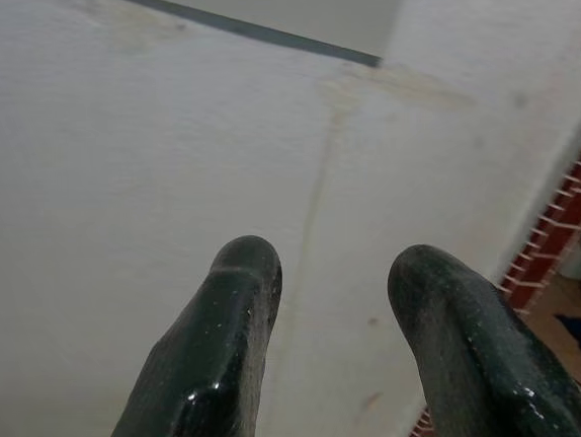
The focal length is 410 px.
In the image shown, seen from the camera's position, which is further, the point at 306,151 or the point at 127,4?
the point at 306,151

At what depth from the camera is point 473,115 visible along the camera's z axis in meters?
0.465

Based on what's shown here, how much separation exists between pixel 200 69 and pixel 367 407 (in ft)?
2.040

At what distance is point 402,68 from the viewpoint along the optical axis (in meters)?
0.431

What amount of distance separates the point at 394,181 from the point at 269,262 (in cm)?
43.3

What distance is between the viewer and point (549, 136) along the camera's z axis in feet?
1.606

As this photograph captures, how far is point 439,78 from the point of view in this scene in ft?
1.444

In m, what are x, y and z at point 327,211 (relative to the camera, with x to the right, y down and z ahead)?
(0.046, -0.009, 0.511)

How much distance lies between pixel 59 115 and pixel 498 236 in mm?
555

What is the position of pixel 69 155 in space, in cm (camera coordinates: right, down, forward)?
(-23.7, -6.7, 45.1)

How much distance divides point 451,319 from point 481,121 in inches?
18.24

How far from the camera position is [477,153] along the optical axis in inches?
19.32

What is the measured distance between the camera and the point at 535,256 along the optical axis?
54.4 centimetres

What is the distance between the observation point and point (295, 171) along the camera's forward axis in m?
0.481

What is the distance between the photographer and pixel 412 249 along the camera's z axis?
0.095 m

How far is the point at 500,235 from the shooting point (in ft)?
1.835

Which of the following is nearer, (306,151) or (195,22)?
(195,22)

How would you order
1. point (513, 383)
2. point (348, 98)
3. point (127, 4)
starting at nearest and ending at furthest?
point (513, 383) < point (127, 4) < point (348, 98)

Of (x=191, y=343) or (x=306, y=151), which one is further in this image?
(x=306, y=151)

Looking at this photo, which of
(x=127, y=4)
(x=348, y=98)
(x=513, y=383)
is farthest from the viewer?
(x=348, y=98)

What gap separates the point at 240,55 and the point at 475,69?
0.250 m

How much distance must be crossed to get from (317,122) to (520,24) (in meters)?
0.233

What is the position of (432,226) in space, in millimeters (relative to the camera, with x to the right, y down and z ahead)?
(188, 11, 538)
